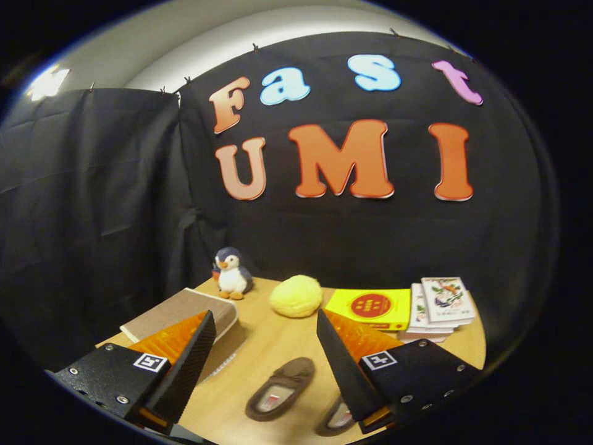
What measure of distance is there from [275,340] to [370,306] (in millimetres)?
301

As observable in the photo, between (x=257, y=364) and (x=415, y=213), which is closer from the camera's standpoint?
(x=257, y=364)

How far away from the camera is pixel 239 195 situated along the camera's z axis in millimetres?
958

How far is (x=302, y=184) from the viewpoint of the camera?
0.79m

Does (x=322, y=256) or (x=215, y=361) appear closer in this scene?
(x=215, y=361)

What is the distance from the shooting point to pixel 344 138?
26.02 inches

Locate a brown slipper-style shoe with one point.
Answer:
(279, 389)

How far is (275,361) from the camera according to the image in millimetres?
404

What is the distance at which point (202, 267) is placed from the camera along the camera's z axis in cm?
113.6

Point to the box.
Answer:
[184, 315]

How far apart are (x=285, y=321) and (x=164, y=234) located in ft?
2.90

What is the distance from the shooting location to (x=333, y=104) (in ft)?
2.08

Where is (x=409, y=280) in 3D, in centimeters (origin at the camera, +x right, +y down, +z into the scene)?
(45.0, 24.9, 67.3)

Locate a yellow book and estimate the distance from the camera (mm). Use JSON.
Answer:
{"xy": [370, 307], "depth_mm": 527}

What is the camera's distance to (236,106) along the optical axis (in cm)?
82.2

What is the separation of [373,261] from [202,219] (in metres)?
0.96

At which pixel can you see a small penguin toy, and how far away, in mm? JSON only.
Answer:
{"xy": [232, 274], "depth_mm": 722}

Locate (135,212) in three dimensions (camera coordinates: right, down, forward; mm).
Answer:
(-820, -72, 806)

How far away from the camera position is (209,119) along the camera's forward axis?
0.92m

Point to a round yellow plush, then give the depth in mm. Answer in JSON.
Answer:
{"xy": [296, 295], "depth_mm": 576}

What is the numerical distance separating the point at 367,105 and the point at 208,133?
833 mm

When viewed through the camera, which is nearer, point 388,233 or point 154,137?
point 388,233

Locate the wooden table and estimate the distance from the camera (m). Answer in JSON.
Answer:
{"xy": [262, 342], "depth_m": 0.477}
